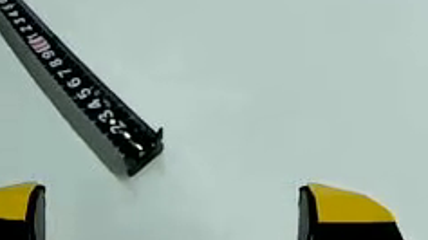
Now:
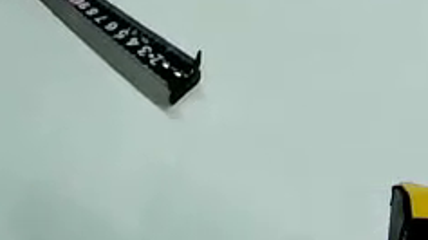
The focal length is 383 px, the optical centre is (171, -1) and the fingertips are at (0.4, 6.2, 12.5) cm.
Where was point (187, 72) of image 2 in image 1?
[148, 146]
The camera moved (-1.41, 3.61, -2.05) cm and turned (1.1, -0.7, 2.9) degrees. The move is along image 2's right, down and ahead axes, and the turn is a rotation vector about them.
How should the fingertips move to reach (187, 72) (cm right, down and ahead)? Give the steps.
In image 1: (148, 146)
Lens distortion: small
Corrected for the turn = (148, 146) rotated by (-1.1, 0.7, -2.9) degrees = (160, 155)
Shift in y = 155 − 72 = 83 px
Pixels from centre = 155 − (-1) = 156 px
Depth = (focal length × move down − pixels from centre × move ahead) / shift = (383 × 3.61 − 156 × (-2.05)) / 83 = (1382.63 − (-319.8)) / 83 = 1702.43 / 83 = 20.5 cm
Right of the camera = (x − centre x) × depth / focal length = (187 − 171) × 20.5 / 383 = 0.9 cm
Down from the camera = (y − centre y) × depth / focal length = (72 − (-1)) × 20.5 / 383 = 3.9 cm
Offset = (right, down, depth) − fingertips = (0.9, 3.9, 20.5) − (0.4, 6.2, 12.5) = (0.5, -2.3, 8.0) cm
Between the fingers? no
